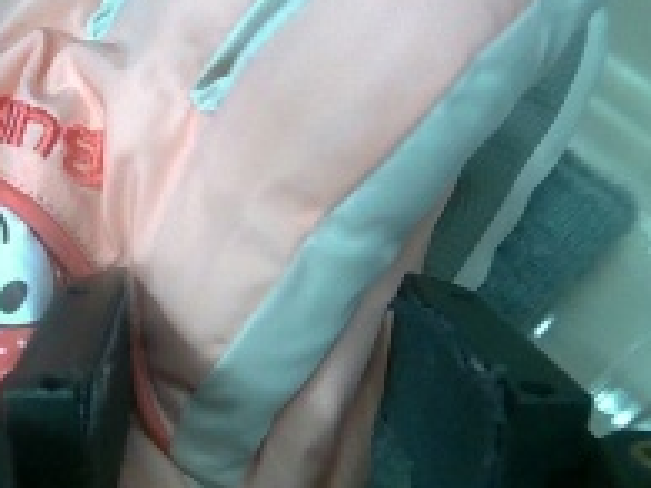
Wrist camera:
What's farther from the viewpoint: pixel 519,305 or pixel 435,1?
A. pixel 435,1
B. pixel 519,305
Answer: B.
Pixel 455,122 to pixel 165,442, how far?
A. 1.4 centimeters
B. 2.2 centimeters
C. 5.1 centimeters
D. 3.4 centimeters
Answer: C.
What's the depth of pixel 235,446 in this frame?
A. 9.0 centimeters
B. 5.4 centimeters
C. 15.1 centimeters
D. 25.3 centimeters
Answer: A.
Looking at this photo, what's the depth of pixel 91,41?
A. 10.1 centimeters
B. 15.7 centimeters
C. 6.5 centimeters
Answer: A.
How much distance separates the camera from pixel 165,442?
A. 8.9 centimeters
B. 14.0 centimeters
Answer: A.
